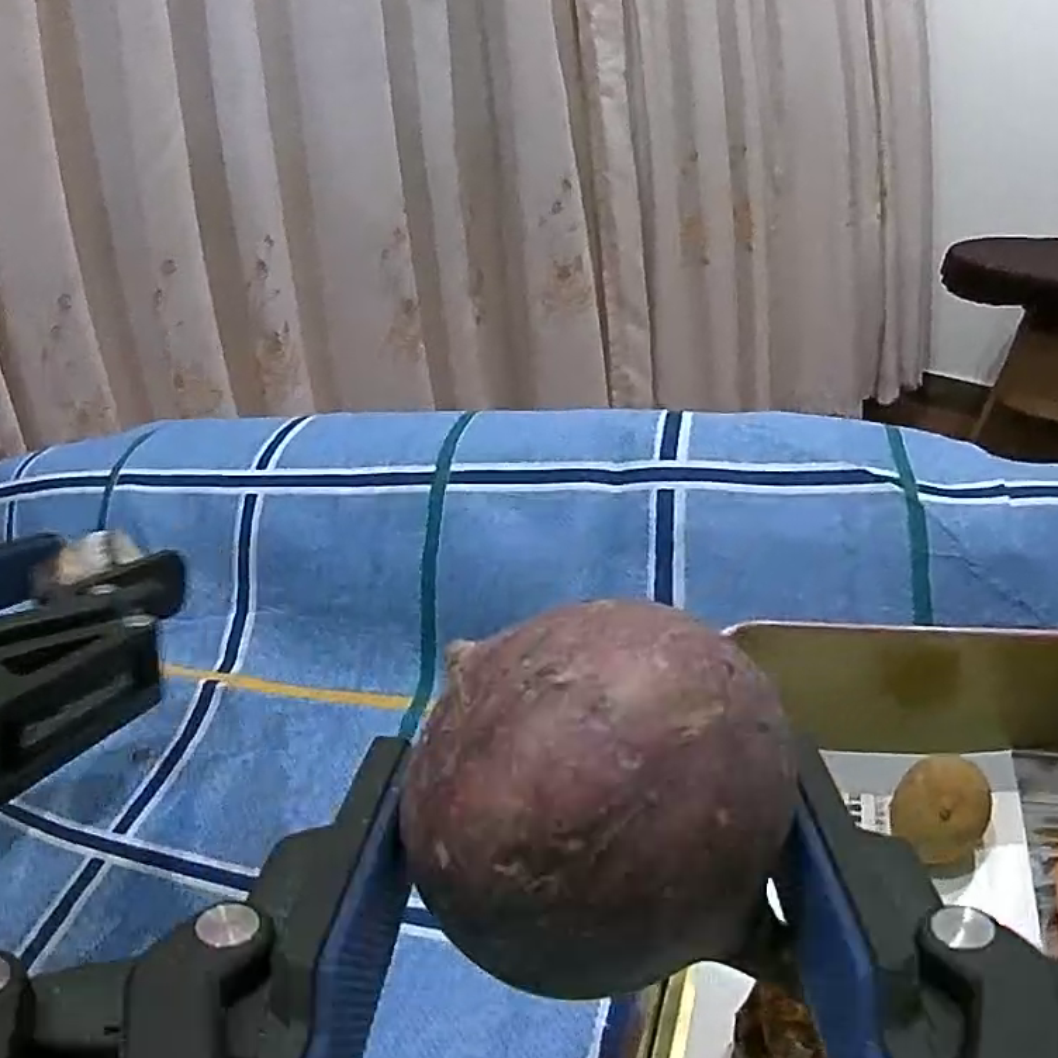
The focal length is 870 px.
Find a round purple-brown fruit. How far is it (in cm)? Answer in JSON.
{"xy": [595, 813], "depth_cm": 8.0}
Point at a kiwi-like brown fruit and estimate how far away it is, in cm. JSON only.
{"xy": [940, 808], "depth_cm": 18.4}
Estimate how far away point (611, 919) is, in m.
0.081
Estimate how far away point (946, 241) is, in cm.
221.4
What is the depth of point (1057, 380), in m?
1.699
